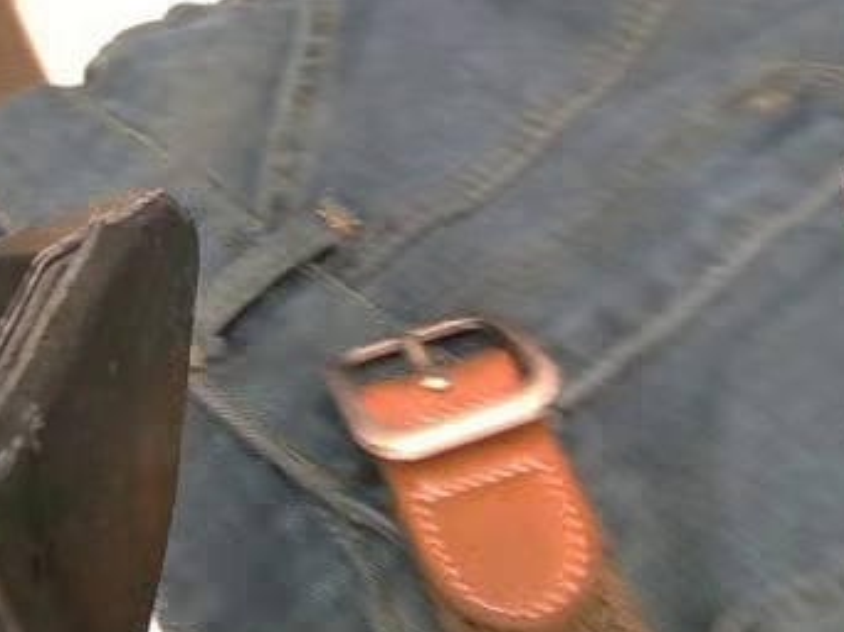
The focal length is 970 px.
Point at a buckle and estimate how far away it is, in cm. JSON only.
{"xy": [452, 428], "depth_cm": 18.7}
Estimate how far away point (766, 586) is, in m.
0.172
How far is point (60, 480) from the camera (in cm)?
6.5
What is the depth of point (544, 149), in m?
0.260
